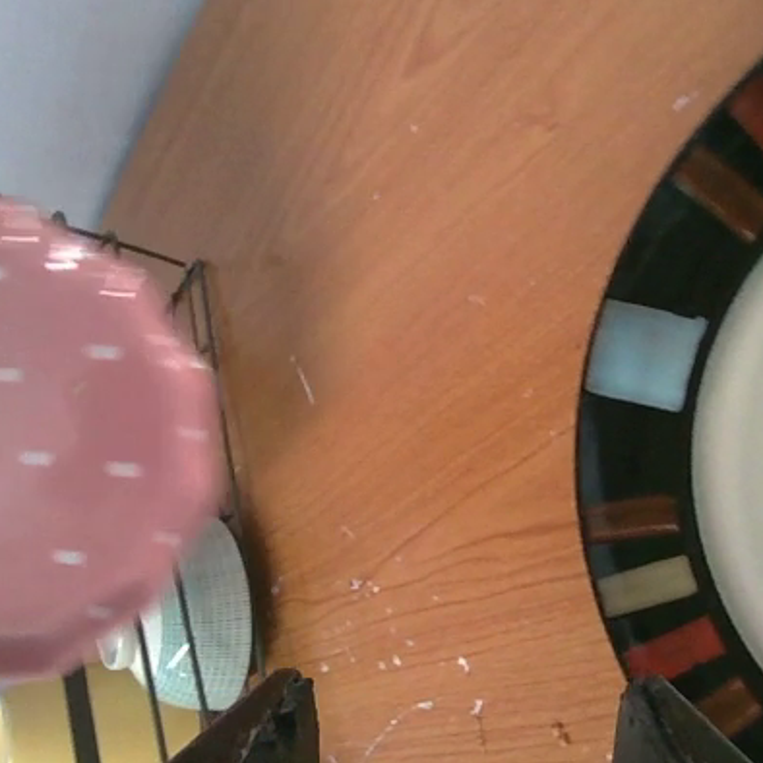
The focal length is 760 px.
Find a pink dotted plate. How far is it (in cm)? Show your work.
Position in the image: (22, 386)
Endpoints: (29, 208), (29, 674)
Size in pixels = 674 − 208 = 466 px
Real size ≈ 18.3 cm
Depth = focal length × real size / size in pixels = 760 × 18.3 / 466 = 29.8 cm
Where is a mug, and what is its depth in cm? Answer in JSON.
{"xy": [30, 756], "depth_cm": 40.8}
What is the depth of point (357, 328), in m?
0.36
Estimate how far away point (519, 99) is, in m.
0.28
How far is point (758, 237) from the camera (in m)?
0.19
